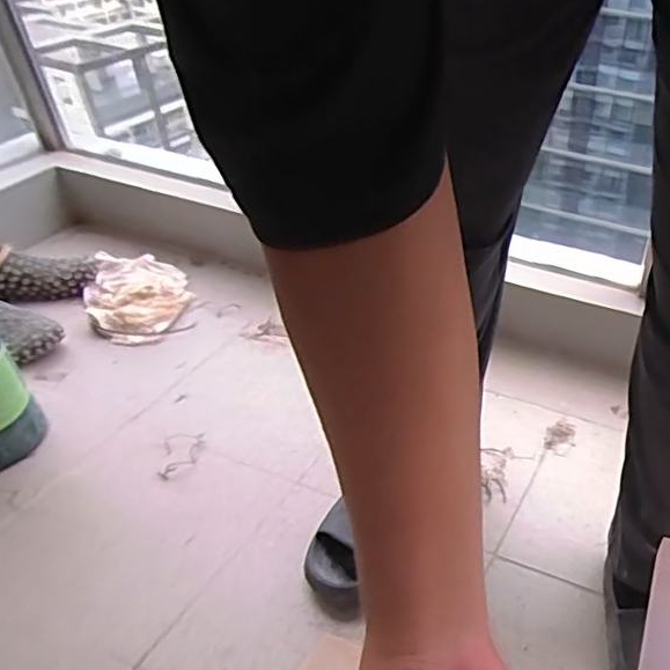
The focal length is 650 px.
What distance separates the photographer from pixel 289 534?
852 mm

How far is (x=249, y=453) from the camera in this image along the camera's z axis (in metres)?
0.962

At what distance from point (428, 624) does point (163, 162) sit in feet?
4.383

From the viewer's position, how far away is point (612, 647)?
61.0cm

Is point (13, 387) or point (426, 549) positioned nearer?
point (426, 549)

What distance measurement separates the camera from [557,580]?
722 millimetres

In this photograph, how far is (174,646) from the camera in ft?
2.446

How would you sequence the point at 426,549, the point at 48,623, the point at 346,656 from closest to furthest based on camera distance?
the point at 426,549, the point at 346,656, the point at 48,623

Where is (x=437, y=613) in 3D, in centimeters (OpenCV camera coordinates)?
(5.1, 13.9, 29.9)

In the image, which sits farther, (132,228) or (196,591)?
(132,228)

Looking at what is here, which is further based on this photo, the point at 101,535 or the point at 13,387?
the point at 13,387

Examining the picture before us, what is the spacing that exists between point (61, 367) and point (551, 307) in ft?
2.582

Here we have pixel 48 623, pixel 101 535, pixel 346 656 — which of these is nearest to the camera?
pixel 346 656

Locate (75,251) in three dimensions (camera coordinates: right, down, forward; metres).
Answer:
(-0.432, -0.124, 1.358)

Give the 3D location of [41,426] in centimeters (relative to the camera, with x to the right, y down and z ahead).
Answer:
(-39.2, 14.7, 103.8)

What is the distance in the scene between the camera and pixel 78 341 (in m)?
1.198

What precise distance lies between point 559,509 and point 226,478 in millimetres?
463

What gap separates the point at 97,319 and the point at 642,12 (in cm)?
93.4

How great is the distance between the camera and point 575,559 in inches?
29.58

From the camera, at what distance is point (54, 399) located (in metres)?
1.086

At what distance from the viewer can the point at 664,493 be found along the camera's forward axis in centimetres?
57.0

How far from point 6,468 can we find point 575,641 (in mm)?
786

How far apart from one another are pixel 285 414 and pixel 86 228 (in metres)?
0.658
